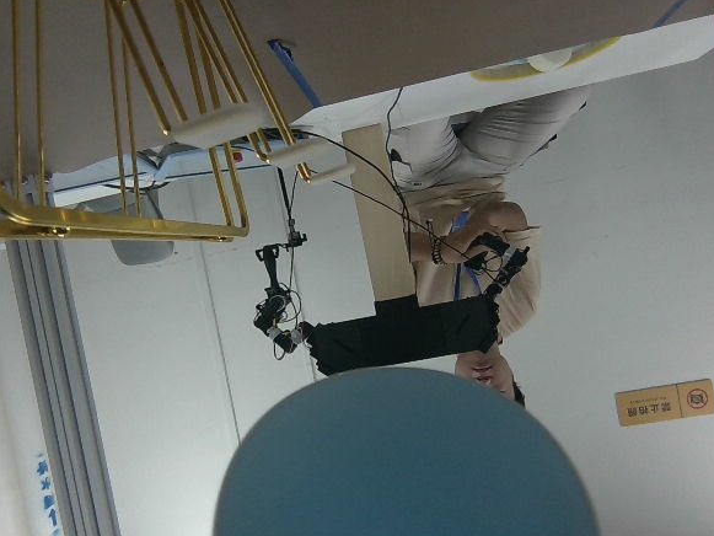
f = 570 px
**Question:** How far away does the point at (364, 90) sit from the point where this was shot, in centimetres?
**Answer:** 66.6 centimeters

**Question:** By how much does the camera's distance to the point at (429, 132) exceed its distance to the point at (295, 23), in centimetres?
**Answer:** 100.1 centimeters

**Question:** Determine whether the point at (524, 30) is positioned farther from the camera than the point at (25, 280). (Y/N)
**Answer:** N

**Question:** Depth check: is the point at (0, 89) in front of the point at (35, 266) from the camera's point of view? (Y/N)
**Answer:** Y

